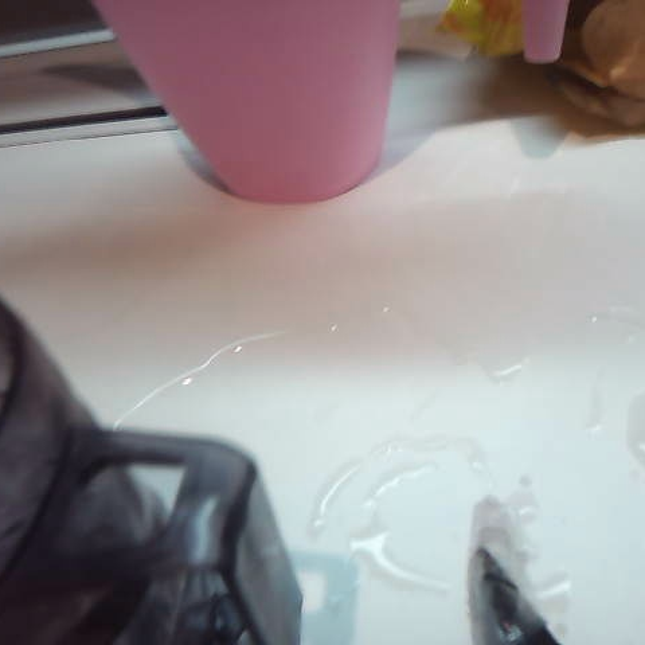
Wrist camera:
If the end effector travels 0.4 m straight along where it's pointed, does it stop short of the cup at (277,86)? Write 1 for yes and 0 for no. 0
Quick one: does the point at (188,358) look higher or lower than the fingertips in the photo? The point at (188,358) is higher in the photo.
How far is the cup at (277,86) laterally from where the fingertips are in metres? The off-center distance of the cup at (277,86) from the gripper centerline is 0.033 m left.
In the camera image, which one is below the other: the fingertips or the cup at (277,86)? The fingertips appear below the cup at (277,86) in the camera image.
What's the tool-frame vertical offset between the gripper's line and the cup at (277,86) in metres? According to the wrist camera, the cup at (277,86) sits relative to the claw's center line at 0.036 m up.
